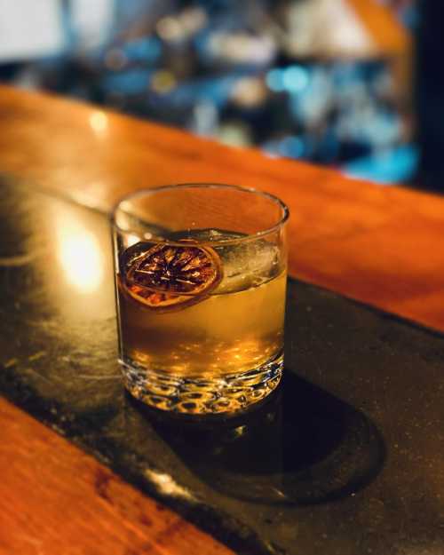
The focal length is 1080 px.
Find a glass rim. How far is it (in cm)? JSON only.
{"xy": [206, 186], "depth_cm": 57.6}
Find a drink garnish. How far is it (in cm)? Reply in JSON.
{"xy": [173, 275], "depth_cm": 50.1}
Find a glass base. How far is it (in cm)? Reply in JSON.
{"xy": [202, 388], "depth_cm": 51.4}
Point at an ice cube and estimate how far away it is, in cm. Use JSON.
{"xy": [248, 265], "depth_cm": 51.4}
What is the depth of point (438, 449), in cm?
50.5
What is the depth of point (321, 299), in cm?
66.1
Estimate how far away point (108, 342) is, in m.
0.598
